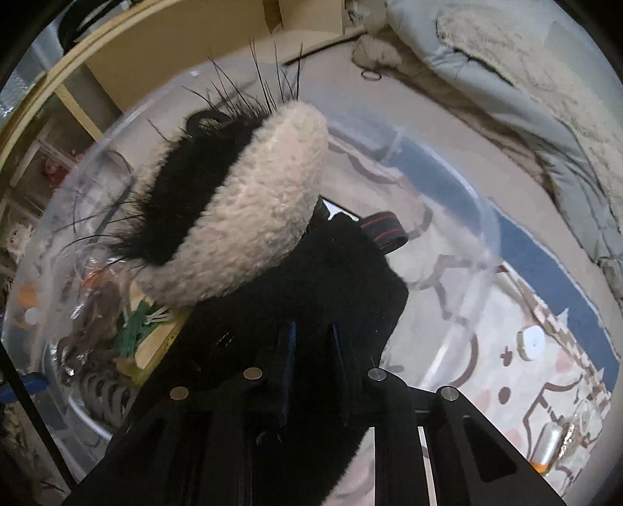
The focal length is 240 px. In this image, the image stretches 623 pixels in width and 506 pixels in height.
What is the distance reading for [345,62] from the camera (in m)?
0.390

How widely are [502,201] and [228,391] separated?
42.4 cm

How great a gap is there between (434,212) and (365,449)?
0.989ft

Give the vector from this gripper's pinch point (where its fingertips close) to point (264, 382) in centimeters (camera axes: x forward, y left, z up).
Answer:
(-5.9, 1.6, -0.2)

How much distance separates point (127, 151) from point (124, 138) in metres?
0.025

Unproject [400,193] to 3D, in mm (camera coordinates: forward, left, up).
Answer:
(287, -115, 91)

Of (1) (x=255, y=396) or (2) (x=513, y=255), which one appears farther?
(2) (x=513, y=255)

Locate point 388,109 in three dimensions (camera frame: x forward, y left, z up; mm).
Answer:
(333, -131, 262)

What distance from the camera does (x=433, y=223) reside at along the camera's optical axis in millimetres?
277

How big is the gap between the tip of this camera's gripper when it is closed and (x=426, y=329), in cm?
17.5

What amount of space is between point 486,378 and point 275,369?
0.293 metres

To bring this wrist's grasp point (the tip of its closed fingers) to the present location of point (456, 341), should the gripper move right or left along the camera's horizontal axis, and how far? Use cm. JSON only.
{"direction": "right", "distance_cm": 17.0}

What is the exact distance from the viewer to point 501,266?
10.14 inches

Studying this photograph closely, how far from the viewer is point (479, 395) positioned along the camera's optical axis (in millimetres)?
211

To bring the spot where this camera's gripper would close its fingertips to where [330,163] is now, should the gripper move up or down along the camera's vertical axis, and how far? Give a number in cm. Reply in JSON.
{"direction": "up", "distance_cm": 16.9}

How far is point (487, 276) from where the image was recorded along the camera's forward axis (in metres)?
0.255

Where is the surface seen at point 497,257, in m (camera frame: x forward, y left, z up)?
(0.262, -0.260, 0.010)

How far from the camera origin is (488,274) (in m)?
0.256

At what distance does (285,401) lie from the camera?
63 millimetres

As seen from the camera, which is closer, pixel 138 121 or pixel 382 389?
pixel 382 389

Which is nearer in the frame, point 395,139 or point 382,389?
point 382,389

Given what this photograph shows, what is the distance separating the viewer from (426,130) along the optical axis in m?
0.321

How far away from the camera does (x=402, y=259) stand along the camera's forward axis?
265 millimetres

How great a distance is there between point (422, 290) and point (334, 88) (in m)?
0.380

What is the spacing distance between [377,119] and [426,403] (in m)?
0.386
